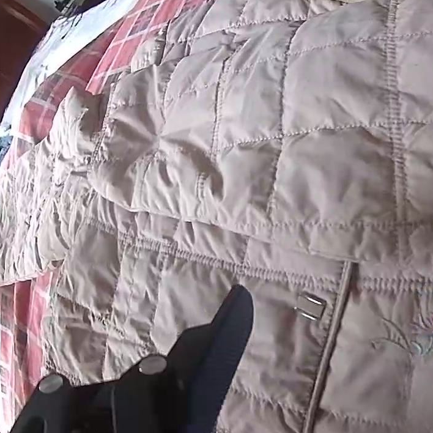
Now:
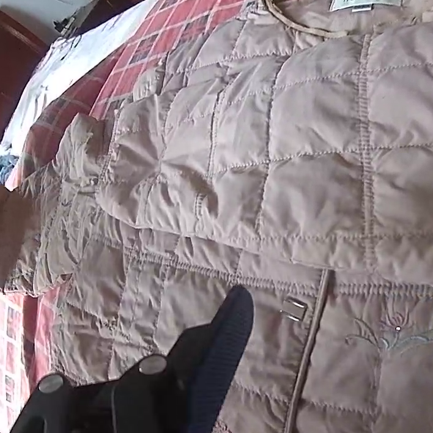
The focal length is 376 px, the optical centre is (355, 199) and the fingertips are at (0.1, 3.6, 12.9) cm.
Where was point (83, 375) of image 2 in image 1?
[76, 374]
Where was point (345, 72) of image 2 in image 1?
[371, 37]
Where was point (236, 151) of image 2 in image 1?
[245, 124]
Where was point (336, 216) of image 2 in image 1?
[363, 200]
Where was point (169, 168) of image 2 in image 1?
[168, 145]
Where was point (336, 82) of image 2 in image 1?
[360, 47]
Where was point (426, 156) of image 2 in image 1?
out of view
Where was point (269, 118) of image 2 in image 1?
[282, 87]
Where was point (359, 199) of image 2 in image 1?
[390, 180]
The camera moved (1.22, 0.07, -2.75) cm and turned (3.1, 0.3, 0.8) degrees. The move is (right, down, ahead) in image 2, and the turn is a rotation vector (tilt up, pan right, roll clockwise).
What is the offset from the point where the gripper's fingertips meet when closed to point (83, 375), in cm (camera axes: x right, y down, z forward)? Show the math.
Same point in image 1: (76, 374)
Lens distortion: large, but it has little effect on this depth
Without the rotation = (76, 374) rotated by (-3.1, -0.3, -0.8) degrees = (68, 404)
Shift in y = 404 - 375 = 29 px
Pixels from centre = 404 - 199 = 205 px
Depth = (focal length * move down - pixels from centre * move ahead) / shift = (376 * 0.07 - 205 * (-2.75)) / 29 = (26.32 - (-563.75)) / 29 = 590.07 / 29 = 20.3 cm
Right of the camera ≈ -20.4 cm
Down from the camera ≈ 13.2 cm
Offset = (right, down, depth) - fingertips = (-20.4, 13.2, 20.3) - (0.1, 3.6, 12.9) = (-20.5, 9.6, 7.4) cm
If I closed now, would that point be between the fingertips? no
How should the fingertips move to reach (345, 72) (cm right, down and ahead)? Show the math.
Same point in image 1: (371, 37)
Lens distortion: large, but it has little effect on this depth
Without the rotation = (371, 37) rotated by (-3.1, -0.3, -0.8) degrees = (367, 60)
Shift in x = 367 - 345 = 22 px
Pixels from centre = 367 - 355 = 12 px
Depth = (focal length * move right - pixels from centre * move ahead) / shift = (376 * 1.22 - 12 * (-2.75)) / 22 = (458.72 - (-33)) / 22 = 491.72 / 22 = 22.4 cm
Right of the camera ≈ -0.6 cm
Down from the camera ≈ -7.9 cm
Offset = (right, down, depth) - fingertips = (-0.6, -7.9, 22.4) - (0.1, 3.6, 12.9) = (-0.7, -11.5, 9.5) cm
If I closed now, would that point be between the fingertips? no
